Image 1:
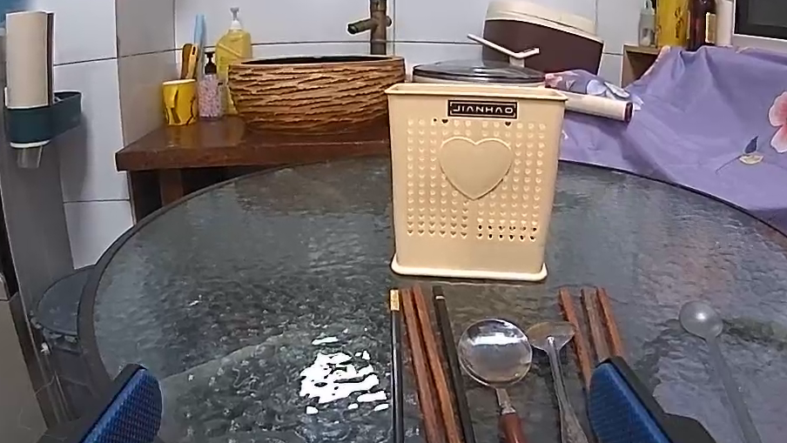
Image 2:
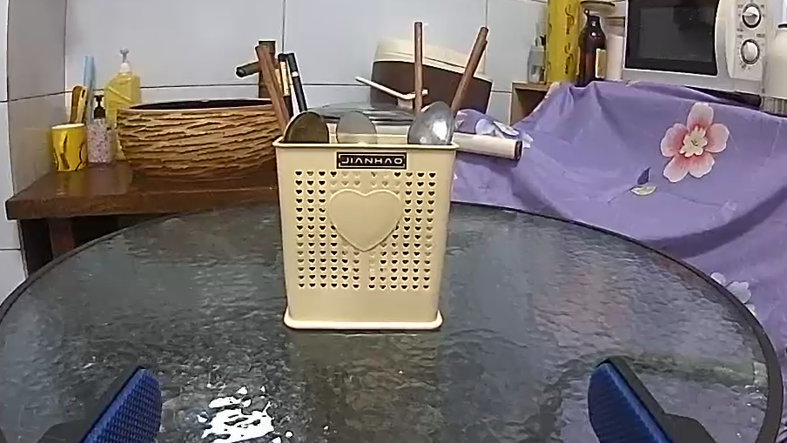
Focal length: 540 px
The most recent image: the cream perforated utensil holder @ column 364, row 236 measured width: 13.1 cm.
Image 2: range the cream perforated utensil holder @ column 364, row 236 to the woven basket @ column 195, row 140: 64.1 cm.
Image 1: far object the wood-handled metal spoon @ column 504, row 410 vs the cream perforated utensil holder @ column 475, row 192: The cream perforated utensil holder.
